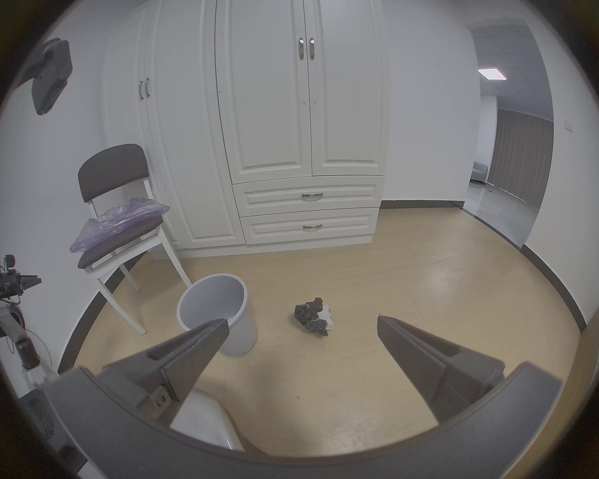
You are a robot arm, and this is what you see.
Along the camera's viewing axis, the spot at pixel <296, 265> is 89.5 centimeters out.
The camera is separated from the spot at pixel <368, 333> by 54.0 centimeters.
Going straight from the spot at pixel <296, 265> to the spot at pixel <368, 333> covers 50.1 centimeters.
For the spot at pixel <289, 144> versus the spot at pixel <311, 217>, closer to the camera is the spot at pixel <289, 144>.
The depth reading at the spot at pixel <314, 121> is 62.0 centimeters.
